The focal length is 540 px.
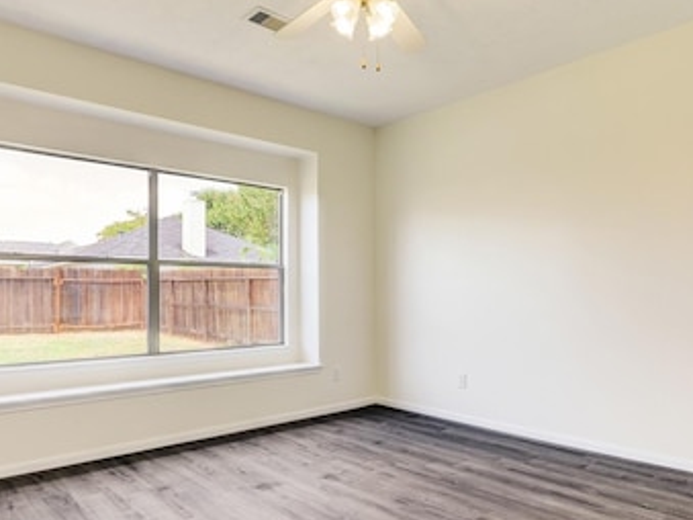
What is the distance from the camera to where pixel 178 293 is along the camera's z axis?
4440 mm

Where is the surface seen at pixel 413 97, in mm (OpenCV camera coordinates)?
(574, -1326, 4549)

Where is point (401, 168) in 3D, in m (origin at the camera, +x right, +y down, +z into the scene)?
(0.54, -0.84, 5.14)

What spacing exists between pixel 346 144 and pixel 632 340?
307 centimetres

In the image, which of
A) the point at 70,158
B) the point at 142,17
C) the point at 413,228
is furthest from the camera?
the point at 413,228

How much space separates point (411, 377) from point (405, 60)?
271 cm

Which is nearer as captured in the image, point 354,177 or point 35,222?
point 35,222

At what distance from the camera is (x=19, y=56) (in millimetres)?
3491

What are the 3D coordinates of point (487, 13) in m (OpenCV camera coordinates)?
(0.82, -1.40, 3.17)

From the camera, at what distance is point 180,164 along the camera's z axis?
4.43m

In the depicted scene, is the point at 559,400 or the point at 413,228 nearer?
the point at 559,400

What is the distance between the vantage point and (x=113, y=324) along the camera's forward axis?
4099mm

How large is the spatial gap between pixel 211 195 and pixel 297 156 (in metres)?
0.90

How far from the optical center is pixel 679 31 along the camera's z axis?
3.31 meters

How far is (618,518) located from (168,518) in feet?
7.43

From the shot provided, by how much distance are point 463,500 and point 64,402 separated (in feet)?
8.50

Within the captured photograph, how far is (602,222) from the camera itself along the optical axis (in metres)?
3.64

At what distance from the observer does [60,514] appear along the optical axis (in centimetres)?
274

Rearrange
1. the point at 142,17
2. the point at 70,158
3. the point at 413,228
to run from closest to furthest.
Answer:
1. the point at 142,17
2. the point at 70,158
3. the point at 413,228

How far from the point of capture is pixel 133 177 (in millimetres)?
4285

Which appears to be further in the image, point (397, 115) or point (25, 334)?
point (397, 115)

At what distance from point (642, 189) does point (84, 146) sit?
381 centimetres

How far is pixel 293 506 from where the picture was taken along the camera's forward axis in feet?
9.17
